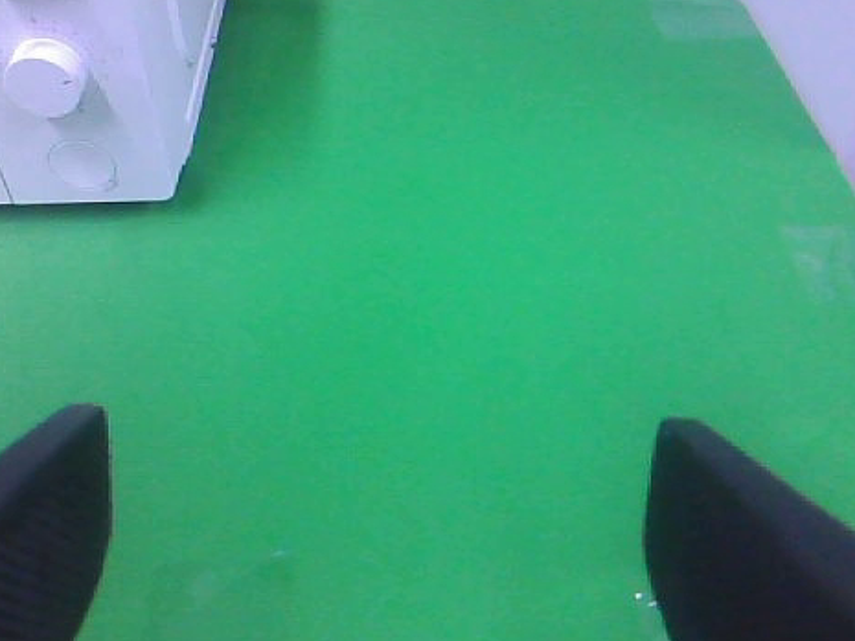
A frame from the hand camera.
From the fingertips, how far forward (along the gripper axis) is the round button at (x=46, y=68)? 34.4 cm
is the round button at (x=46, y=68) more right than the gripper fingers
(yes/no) no
